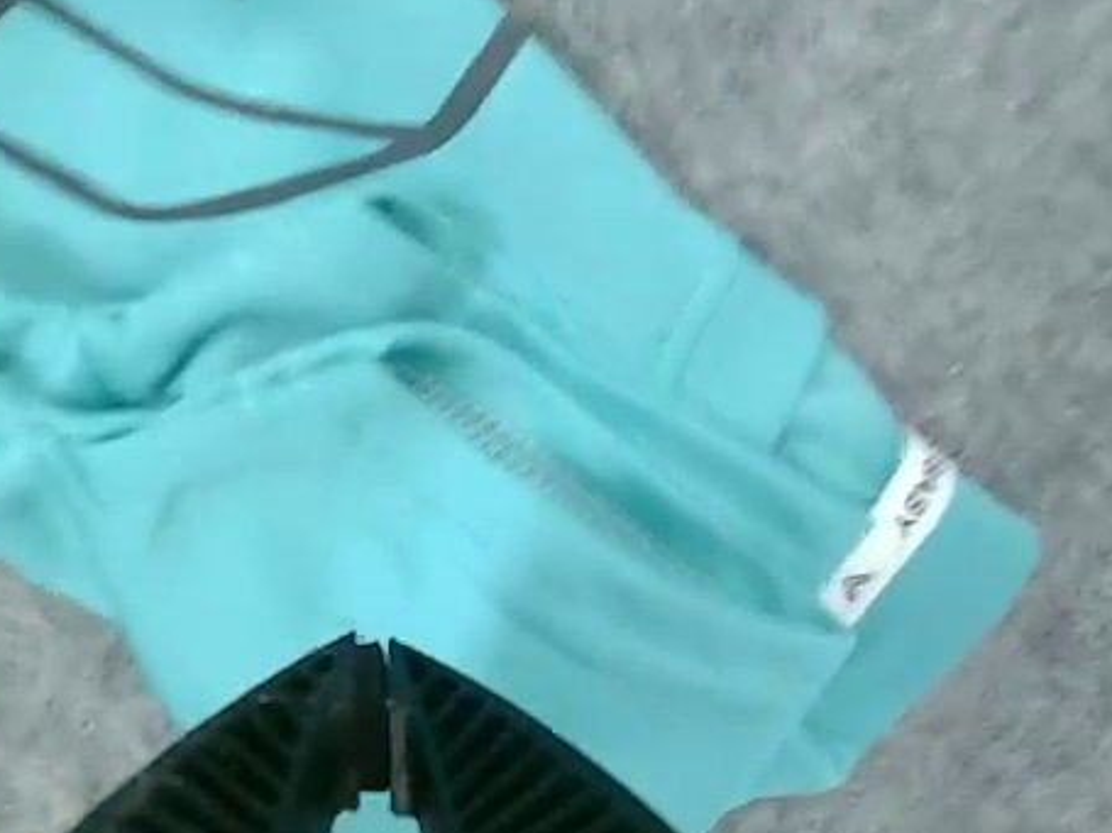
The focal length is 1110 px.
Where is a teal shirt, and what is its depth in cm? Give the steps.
Pixel: (426, 440)
Edges: (128, 638), (514, 15)
Apparent span = √((514 - 128)² + (638 - 15)²) = 733 px
True span ≈ 11.4 cm
Distance = focal length × true span / apparent span = 1110 × 11.4 / 733 = 17.3 cm
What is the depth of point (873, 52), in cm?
17.7
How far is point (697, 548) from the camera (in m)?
0.19
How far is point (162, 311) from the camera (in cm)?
16.9
